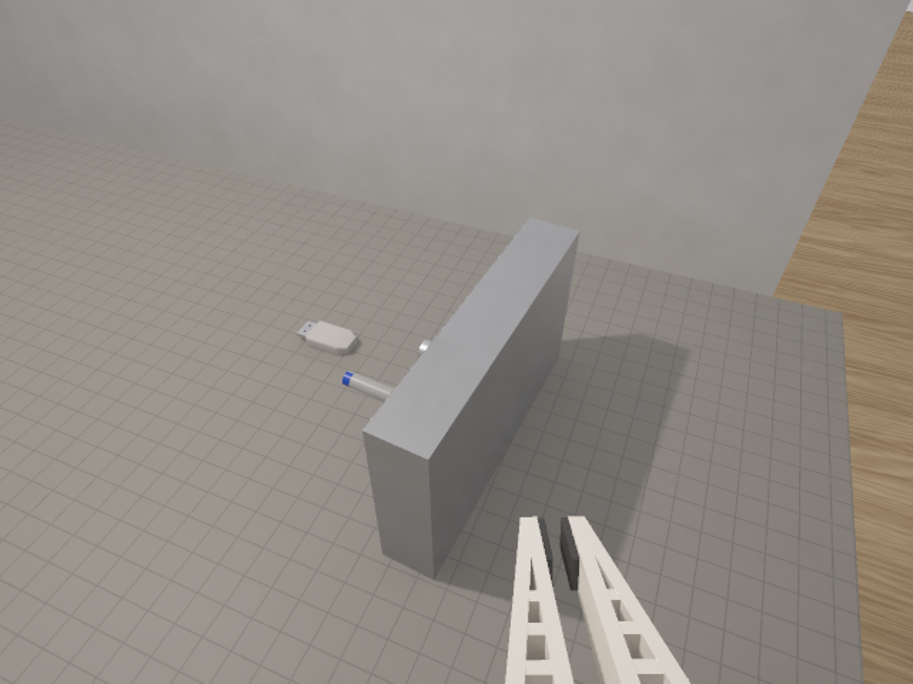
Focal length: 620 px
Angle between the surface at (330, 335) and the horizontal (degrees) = 1
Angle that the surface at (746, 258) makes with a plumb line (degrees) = 0
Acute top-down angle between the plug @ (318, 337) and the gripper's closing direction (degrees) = 24
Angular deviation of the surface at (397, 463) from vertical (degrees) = 0
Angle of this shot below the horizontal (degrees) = 44
